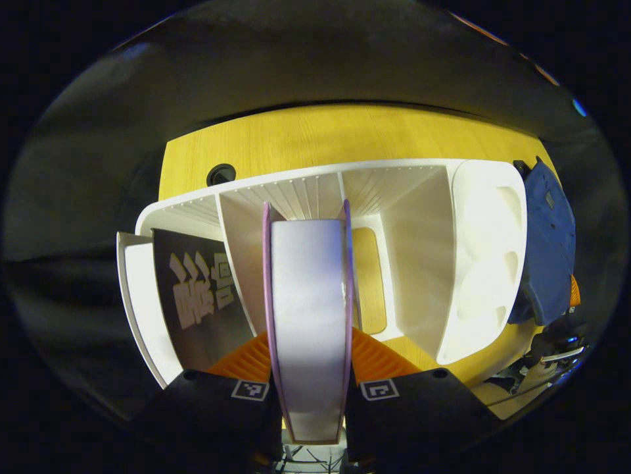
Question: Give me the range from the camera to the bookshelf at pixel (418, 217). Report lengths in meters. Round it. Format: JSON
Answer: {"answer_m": 0.22}

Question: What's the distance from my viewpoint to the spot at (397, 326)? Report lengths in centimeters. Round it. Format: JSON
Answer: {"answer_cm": 32}

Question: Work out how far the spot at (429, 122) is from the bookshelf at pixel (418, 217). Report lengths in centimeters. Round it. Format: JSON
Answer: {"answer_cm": 30}

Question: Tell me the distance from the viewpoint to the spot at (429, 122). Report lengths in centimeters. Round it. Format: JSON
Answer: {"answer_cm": 33}

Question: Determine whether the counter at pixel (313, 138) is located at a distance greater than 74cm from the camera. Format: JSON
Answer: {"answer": false}

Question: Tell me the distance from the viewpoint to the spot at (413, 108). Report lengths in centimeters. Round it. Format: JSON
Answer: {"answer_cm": 33}

